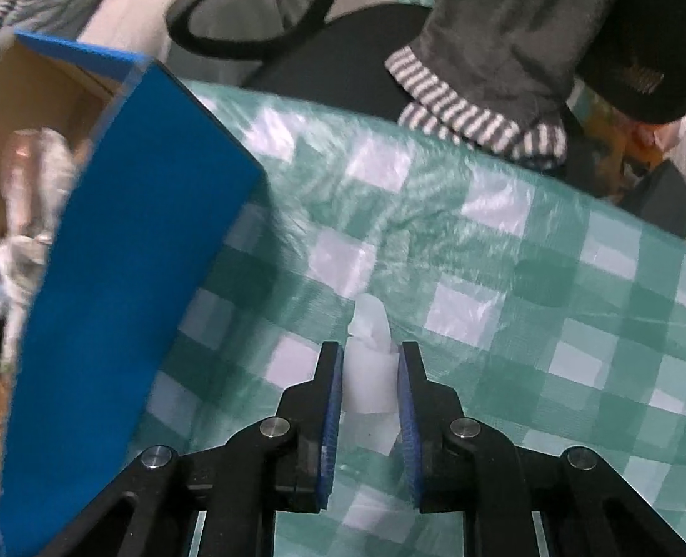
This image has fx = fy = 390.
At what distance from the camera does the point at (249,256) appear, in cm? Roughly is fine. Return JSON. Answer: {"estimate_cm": 21}
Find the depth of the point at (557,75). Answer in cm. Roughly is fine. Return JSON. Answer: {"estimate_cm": 33}
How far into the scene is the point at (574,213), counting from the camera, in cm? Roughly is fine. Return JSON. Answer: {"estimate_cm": 18}
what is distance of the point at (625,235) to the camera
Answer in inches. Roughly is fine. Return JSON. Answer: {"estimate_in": 7}
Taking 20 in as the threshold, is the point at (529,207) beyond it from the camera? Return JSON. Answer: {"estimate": false}
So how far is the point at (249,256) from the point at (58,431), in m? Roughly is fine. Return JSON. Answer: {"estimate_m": 0.14}
